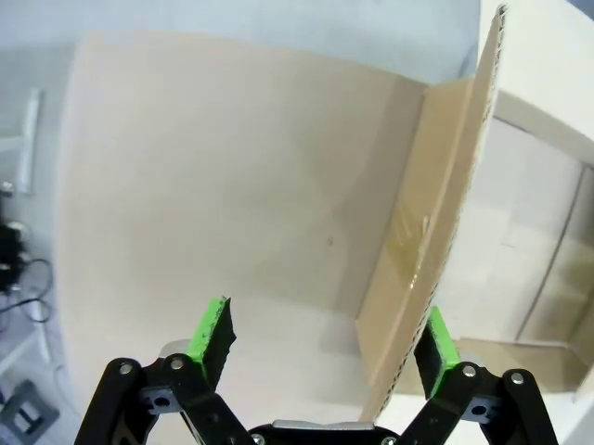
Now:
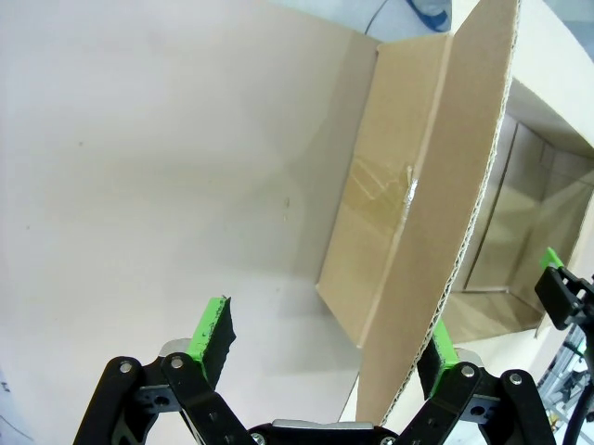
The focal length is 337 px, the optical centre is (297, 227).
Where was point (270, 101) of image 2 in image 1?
[315, 146]
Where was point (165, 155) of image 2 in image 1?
[221, 190]
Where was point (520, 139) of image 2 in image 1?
[586, 184]
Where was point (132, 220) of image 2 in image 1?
[191, 243]
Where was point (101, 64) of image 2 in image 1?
[167, 108]
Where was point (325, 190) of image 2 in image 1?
[368, 232]
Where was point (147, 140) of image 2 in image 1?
[205, 176]
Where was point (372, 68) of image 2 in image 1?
[418, 112]
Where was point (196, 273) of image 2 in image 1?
[243, 295]
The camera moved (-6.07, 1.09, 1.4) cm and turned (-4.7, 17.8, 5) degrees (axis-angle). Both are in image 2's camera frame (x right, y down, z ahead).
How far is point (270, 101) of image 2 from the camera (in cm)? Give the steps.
Match in image 1: (315, 146)
Lens distortion: too large to triangulate
Depth ≈ 27.4 cm
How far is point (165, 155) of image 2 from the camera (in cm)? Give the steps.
Match in image 1: (221, 190)
Lens distortion: too large to triangulate
Depth ≈ 26.3 cm
